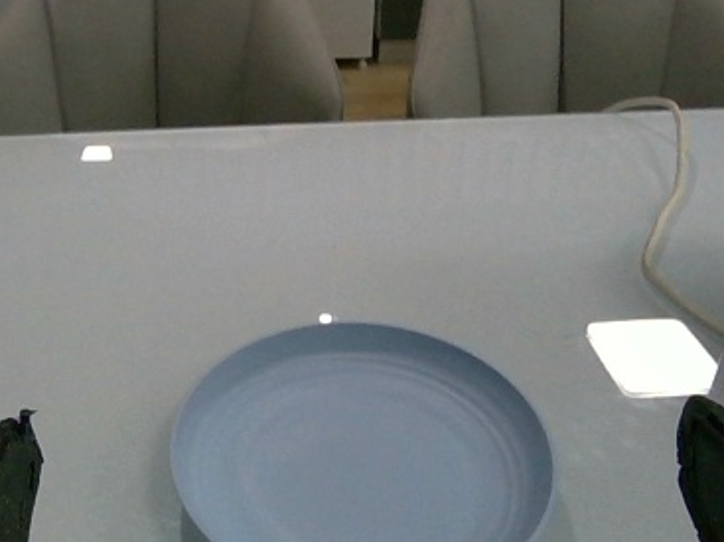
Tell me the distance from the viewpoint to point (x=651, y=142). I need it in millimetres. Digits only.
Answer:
835
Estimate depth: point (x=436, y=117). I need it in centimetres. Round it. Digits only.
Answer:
94
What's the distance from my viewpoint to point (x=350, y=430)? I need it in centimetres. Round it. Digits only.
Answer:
45
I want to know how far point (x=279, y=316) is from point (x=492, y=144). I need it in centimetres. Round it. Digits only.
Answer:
37
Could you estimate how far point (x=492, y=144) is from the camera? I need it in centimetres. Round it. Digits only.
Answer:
82
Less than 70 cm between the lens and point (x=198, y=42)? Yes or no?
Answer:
No
